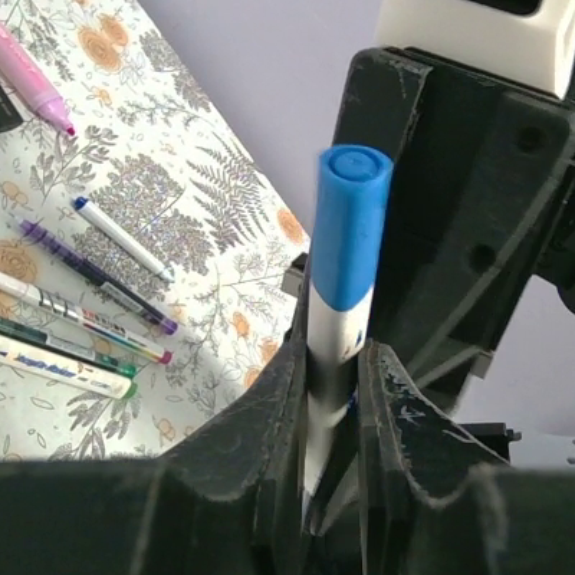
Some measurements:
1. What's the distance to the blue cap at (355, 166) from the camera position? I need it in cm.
10.3 cm
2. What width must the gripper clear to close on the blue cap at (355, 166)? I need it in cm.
1.1 cm
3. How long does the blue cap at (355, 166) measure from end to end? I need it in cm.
3.1 cm
